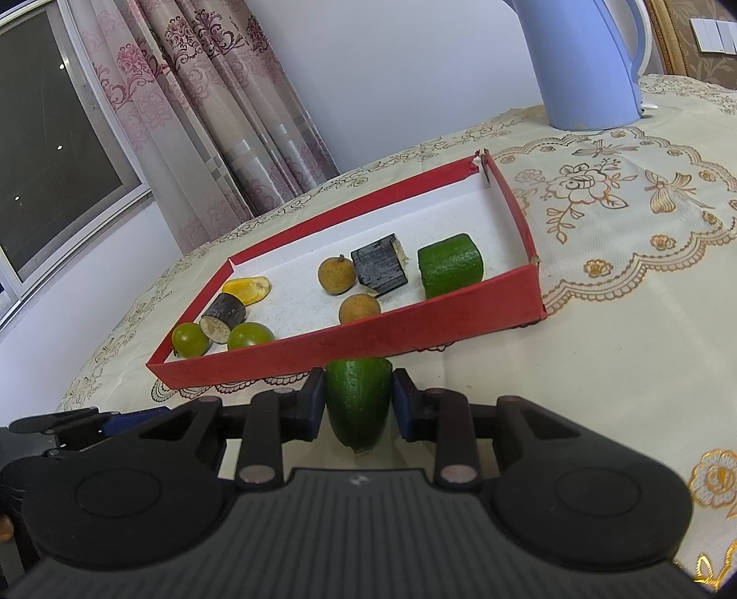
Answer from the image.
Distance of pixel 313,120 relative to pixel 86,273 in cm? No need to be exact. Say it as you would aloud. One hundred one centimetres.
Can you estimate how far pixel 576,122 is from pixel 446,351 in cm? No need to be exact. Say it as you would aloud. Thirty-eight centimetres.
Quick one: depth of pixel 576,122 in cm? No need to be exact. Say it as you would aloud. Thirty-four centimetres.
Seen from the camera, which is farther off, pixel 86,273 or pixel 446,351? Pixel 86,273.
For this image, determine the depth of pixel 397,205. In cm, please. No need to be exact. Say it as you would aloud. Thirty-two centimetres.
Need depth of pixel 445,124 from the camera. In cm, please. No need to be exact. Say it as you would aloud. One hundred three centimetres.
